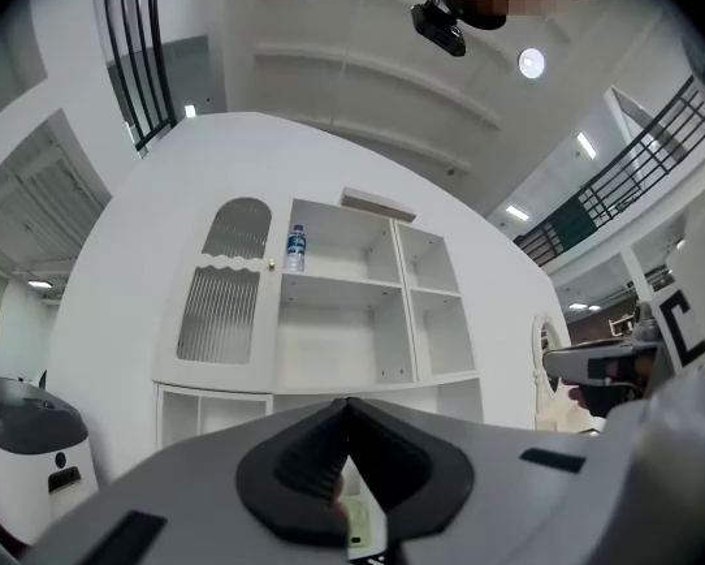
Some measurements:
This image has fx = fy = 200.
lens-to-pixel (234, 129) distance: 1351 mm
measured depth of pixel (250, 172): 1083 mm
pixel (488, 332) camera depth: 1001 mm
